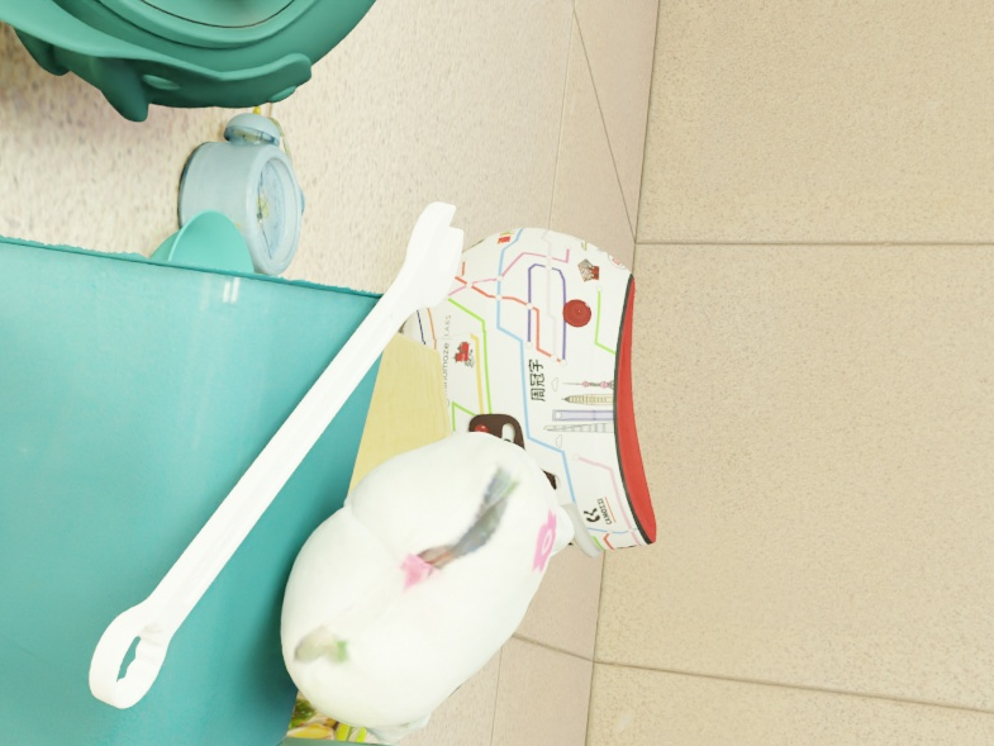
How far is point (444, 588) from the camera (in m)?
0.467
